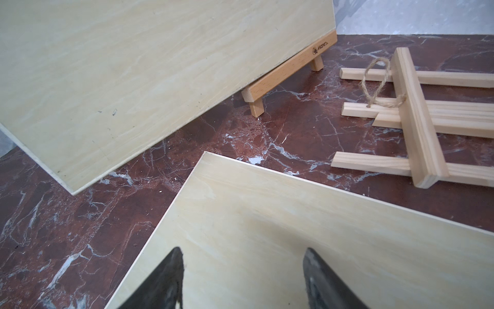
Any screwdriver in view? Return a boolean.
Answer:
false
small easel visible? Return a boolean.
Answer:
true
